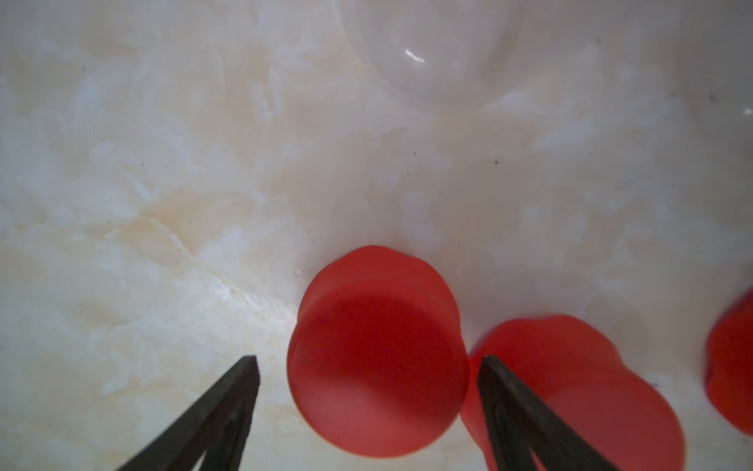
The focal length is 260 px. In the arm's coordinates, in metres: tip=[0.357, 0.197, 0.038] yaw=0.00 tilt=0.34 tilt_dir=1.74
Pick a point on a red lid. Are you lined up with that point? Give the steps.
Red lid: at (375, 327)
Spot straight below the gripper: (369, 376)
Offset right in the image: about 0.002 m
Offset up in the image: about 0.022 m
Image right, in the arm's axes = (cos(yaw), sin(yaw)) = (cos(0.00), sin(0.00)) = (1.000, 0.000)
Image up, in the arm's axes = (-sin(yaw), cos(yaw)) = (0.000, 1.000)
Move = offset right * image right + offset up * image up = 0.002 * (1.000, 0.000) + 0.022 * (0.000, 1.000) = (0.002, 0.022) m
Goal = tip + move = (0.357, 0.197) + (0.002, 0.022) = (0.359, 0.219) m
Distance to move = sqrt(0.002^2 + 0.022^2) = 0.022 m
Lined up (within 0.02 m)? 0.022 >= 0.02, so no
